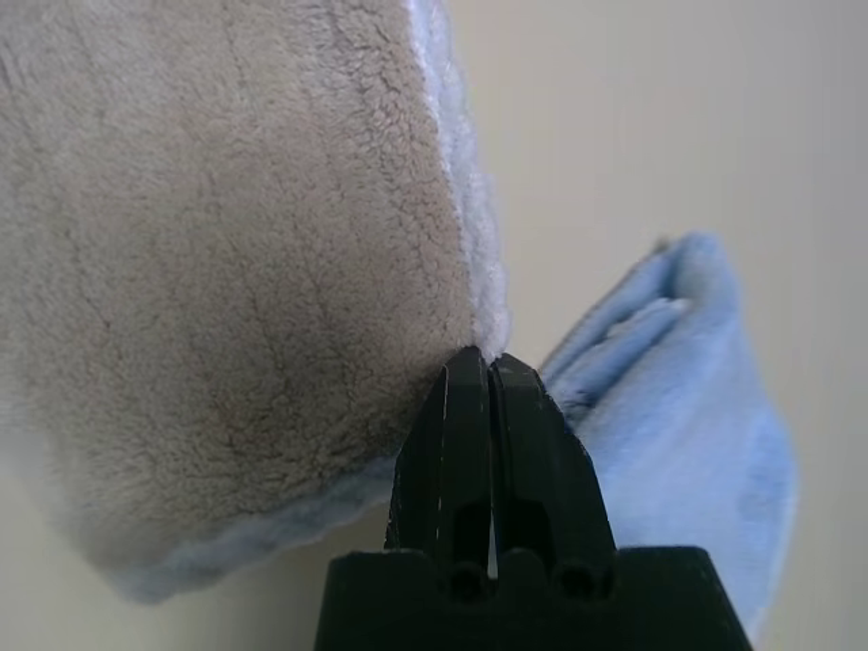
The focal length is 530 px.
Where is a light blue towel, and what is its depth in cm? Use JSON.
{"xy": [653, 380], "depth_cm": 16.0}
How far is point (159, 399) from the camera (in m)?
0.12
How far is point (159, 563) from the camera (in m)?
0.11
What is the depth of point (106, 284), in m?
0.11
